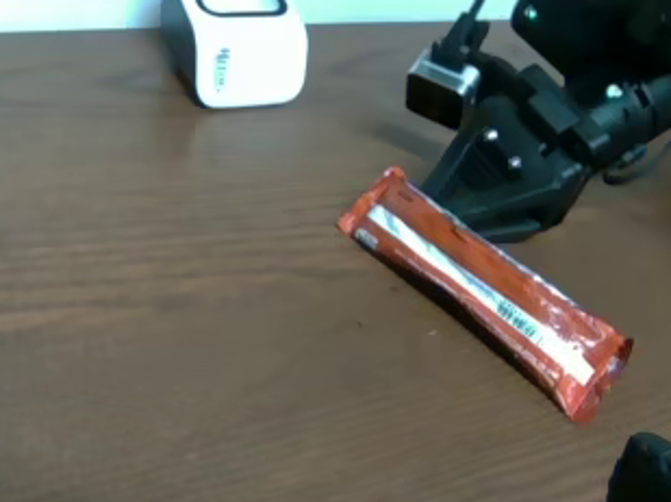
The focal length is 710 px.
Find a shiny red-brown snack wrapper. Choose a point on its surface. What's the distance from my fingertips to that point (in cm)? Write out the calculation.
Where the fingertips would meet: pixel (262, 473), depth: about 9.5 cm
Shiny red-brown snack wrapper: pixel (565, 344), depth: about 33.8 cm
Ahead = object depth - fingertip depth = 33.8 - 9.5 = 24.3 cm
Right of the fingertips: about 14.3 cm
Down from the fingertips: about 2.4 cm
Distance = sqrt(ahead^2 + right^2 + down^2) = sqrt(24.3^2 + 14.3^2 + 2.4^2) = 28.3 cm
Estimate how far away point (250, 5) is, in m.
0.52
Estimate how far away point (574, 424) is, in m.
0.33
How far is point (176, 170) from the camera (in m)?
0.45
